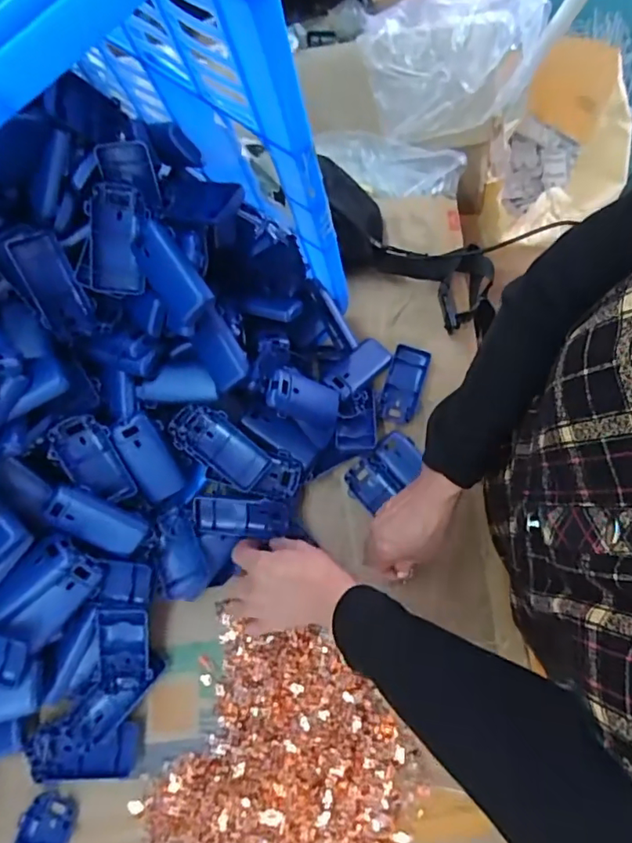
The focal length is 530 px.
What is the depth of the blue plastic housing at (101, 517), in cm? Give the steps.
Edges: (48, 501), (143, 543)
Physical span ≈ 9.9 cm
Span in pixels = √((143 − 48)² + (543 − 501)²) = 104 px
Depth = focal length × physical span / span in pixels = 530 × 9.9 / 104 = 50.5 cm
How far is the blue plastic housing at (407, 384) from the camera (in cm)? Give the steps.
Edges: (415, 347), (392, 423)
Physical span ≈ 9.5 cm
Span in pixels = √((415 − 392)² + (423 − 347)²) = 79 px
Depth = focal length × physical span / span in pixels = 530 × 9.5 / 79 = 63.7 cm
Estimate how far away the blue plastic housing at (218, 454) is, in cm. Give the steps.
Edges: (176, 413), (263, 477)
Physical span ≈ 11.2 cm
Span in pixels = √((263 − 176)² + (477 − 413)²) = 108 px
Depth = focal length × physical span / span in pixels = 530 × 11.2 / 108 = 55.0 cm
